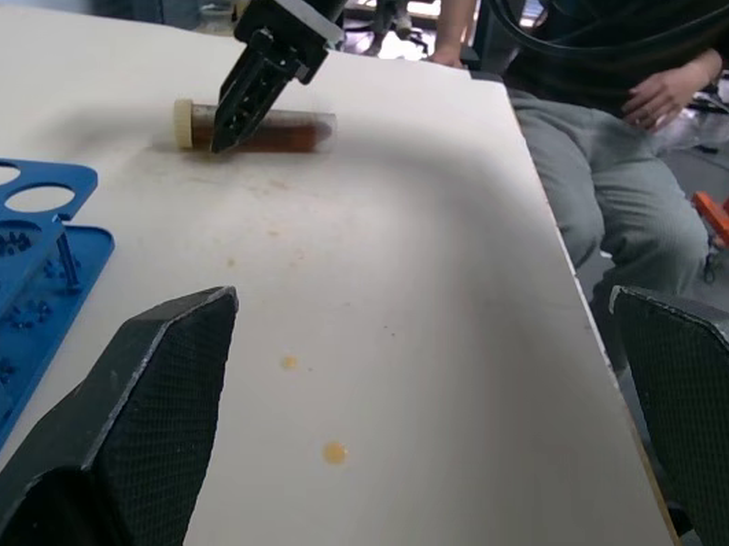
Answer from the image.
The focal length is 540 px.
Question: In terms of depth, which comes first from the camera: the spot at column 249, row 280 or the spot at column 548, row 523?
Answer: the spot at column 548, row 523

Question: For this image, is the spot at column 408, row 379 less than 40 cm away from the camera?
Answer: yes

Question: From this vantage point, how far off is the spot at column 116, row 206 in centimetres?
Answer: 32.9 cm

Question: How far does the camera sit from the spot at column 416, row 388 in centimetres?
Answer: 23.5 cm

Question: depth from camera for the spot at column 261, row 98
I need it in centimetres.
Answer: 37.3 cm

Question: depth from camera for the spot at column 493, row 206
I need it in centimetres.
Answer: 37.7 cm

